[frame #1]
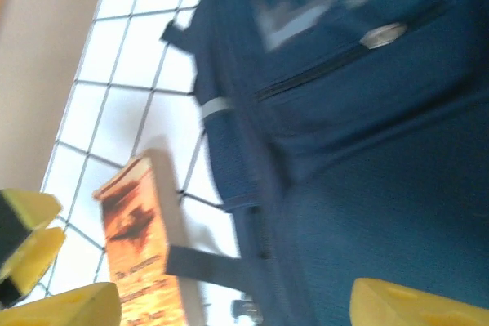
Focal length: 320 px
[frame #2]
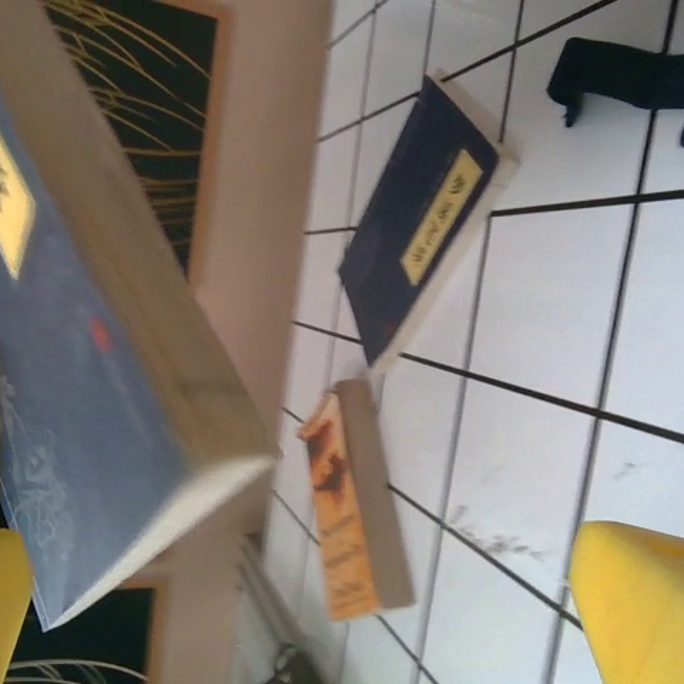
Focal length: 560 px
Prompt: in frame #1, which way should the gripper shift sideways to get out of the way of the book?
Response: Right.

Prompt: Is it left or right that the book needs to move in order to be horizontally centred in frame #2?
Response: Left.

